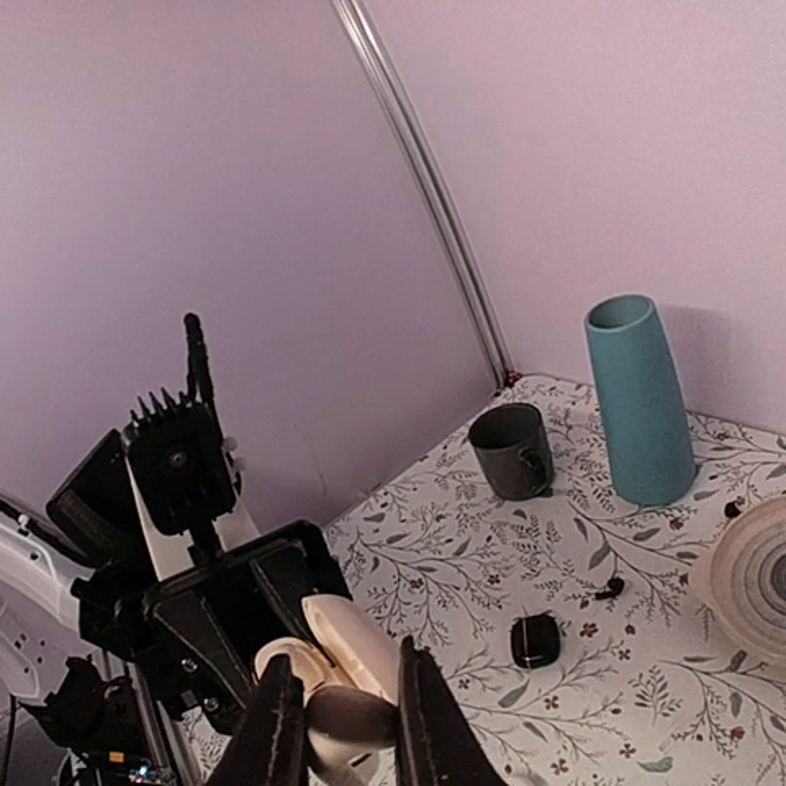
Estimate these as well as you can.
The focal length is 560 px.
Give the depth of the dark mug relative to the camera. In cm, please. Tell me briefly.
Measured from the camera, the dark mug is 61.0 cm away.
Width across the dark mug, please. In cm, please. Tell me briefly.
The span of the dark mug from edge to edge is 7.9 cm.
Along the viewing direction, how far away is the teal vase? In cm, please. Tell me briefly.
The range from the camera to the teal vase is 46.2 cm.
